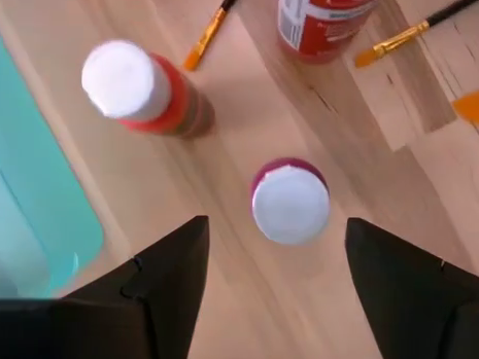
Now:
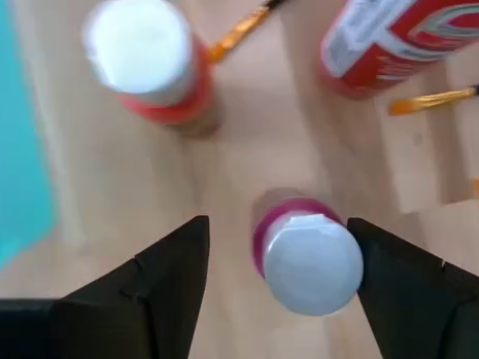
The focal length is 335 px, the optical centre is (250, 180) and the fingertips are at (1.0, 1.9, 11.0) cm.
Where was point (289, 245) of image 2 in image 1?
[267, 194]
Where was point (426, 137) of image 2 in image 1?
[397, 77]
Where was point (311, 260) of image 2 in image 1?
[285, 201]
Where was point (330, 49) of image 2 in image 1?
[281, 29]
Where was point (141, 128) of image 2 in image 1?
[147, 141]
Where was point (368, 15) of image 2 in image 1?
out of view
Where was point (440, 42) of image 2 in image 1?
[354, 0]
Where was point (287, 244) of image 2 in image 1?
[266, 194]
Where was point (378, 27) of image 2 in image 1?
[302, 2]
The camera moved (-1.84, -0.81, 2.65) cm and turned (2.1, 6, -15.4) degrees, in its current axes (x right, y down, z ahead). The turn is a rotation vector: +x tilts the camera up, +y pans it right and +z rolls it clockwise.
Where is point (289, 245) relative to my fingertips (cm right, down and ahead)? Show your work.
Match in image 1: (267, 194)
Lens distortion: small
Without the rotation = (267, 194) rotated by (-2.1, -6, 15.4) degrees = (226, 206)
Parallax in x = 226 - 289 = -63 px
Pixels from centre = 226 - 250 = -24 px
Depth = (focal length · move right - pixels from centre · move ahead) / parallax = (335 · (-1.84) - (-24) · 2.65) / (-63) = (-616.4 - (-63.6)) / (-63) = -552.8 / (-63) = 8.8 cm
Right of the camera = (x - centre x) · depth / focal length = (289 - 250) · 8.8 / 335 = 1.0 cm
Down from the camera = (y - centre y) · depth / focal length = (245 - 180) · 8.8 / 335 = 1.7 cm
Offset = (right, down, depth) - fingertips = (1.0, 1.7, 8.8) - (1.0, 1.9, 11.0) = (0.0, -0.2, -2.2) cm
Between the fingers? yes
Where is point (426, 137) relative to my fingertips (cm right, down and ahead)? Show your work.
Match in image 1: (397, 77)
Lens distortion: small
Without the rotation = (397, 77) rotated by (-2.1, -6, 15.4) degrees = (375, 130)
Parallax in x = 375 - 426 = -51 px
Pixels from centre = 375 - 250 = 125 px
Depth = (focal length · move right - pixels from centre · move ahead) / parallax = (335 · (-1.84) - 125 · 2.65) / (-51) = (-616.4 - 331.25) / (-51) = -947.65 / (-51) = 18.6 cm
Right of the camera = (x - centre x) · depth / focal length = (426 - 250) · 18.6 / 335 = 9.8 cm
Down from the camera = (y - centre y) · depth / focal length = (137 - 180) · 18.6 / 335 = -2.4 cm
Offset = (right, down, depth) - fingertips = (9.8, -2.4, 18.6) - (1.0, 1.9, 11.0) = (8.8, -4.3, 7.6) cm
Between the fingers? no
